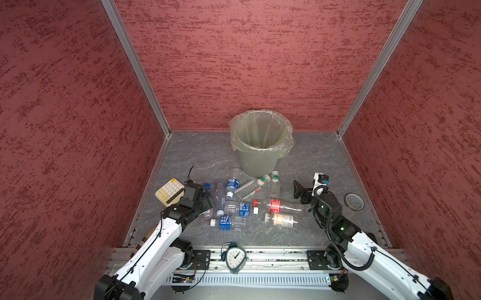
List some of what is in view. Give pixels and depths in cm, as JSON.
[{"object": "clear crushed plastic bottle", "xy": [220, 187], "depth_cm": 94.5}, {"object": "clear green bin liner", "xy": [271, 131], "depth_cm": 97.3}, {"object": "tape roll", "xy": [353, 200], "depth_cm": 93.6}, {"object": "green heart alarm clock", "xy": [234, 256], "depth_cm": 73.1}]
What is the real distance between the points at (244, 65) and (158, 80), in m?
0.48
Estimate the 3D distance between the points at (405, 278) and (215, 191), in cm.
73.0
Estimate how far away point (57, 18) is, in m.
0.54
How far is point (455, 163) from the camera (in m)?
0.59
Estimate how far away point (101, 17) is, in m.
0.70
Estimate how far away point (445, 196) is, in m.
0.62
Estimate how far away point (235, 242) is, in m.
0.80
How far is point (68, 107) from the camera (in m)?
0.58
